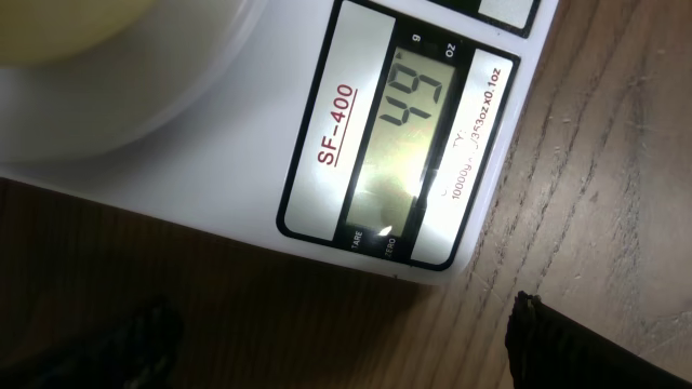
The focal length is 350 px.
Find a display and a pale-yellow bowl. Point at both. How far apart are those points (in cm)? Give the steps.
Display: pixel (418, 80), depth ~ 10.0 cm
Pale-yellow bowl: pixel (51, 28), depth ~ 7.4 cm
Offset in the image plane ~ 8.3 cm
Depth offset = 10.0 - 7.4 = 2.6 cm
Straight-line distance = sqrt(offset in the image plane**2 + depth offset**2) = sqrt(8.3**2 + 2.6**2) = 8.7 cm
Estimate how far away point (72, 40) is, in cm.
7.5
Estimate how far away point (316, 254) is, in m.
0.104
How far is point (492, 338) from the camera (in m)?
0.131
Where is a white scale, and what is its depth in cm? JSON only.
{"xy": [328, 162], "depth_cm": 9.9}
